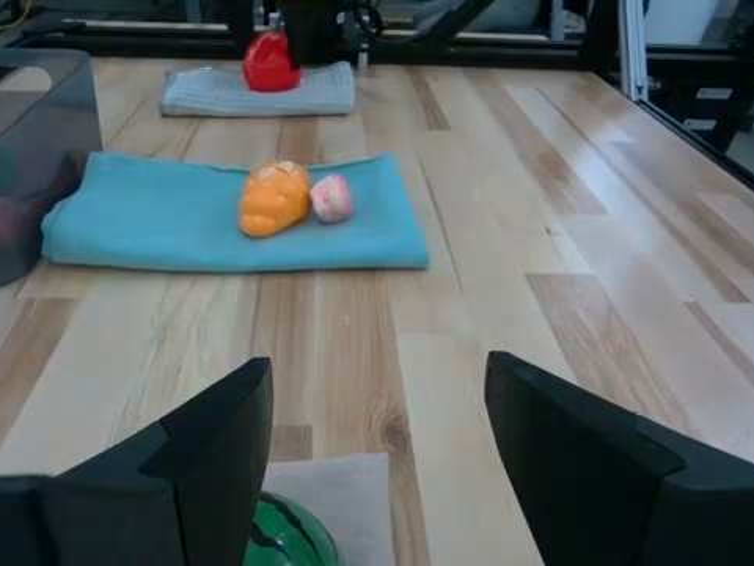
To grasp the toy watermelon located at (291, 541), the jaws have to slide left.
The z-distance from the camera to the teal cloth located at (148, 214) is 0.333 metres.
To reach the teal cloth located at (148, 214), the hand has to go left.
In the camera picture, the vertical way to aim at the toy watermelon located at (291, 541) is down.
